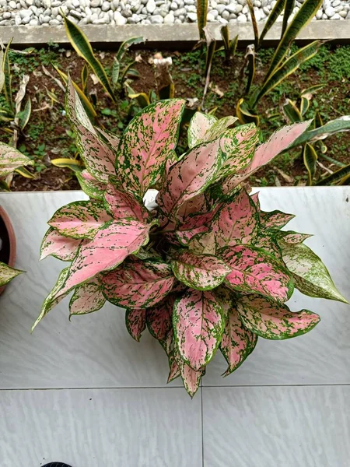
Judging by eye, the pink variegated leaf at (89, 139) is 98.7 cm from the camera.
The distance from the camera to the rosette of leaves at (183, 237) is 101.8 cm.
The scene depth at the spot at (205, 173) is 92.3 cm.
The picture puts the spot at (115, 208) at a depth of 98.3 cm.
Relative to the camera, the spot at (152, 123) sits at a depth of 92.7 cm.
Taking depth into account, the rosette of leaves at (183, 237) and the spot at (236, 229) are 9.3 cm apart.
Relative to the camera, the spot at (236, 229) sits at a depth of 99.2 cm.
